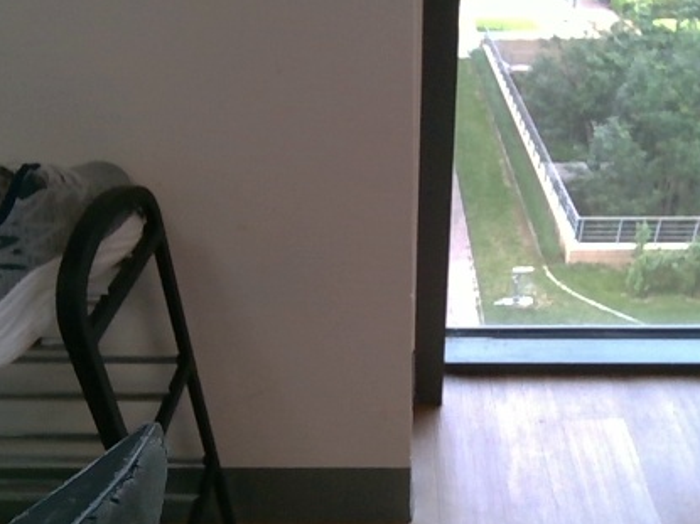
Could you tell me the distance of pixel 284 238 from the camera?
2.122 feet

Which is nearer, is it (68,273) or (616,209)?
(68,273)

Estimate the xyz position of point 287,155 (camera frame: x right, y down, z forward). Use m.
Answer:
(-0.054, -0.093, 0.603)

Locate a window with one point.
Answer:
(662, 106)

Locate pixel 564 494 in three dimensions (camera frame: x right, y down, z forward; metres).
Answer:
(0.309, 0.336, 0.933)

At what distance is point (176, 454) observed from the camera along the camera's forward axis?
30.56 inches

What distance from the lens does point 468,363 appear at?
111.6cm

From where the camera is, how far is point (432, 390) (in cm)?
101.1

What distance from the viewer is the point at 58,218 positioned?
1.547ft

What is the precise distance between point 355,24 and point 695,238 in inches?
29.00

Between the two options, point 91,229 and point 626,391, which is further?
point 626,391

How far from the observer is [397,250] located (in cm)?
66.1

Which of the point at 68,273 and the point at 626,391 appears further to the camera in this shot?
the point at 626,391

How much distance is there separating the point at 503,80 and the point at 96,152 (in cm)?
54.7

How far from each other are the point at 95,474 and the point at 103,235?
1.346 ft

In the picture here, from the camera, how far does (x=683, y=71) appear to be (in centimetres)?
89.4

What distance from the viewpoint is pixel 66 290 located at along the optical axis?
1.416 ft

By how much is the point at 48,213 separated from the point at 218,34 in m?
0.20
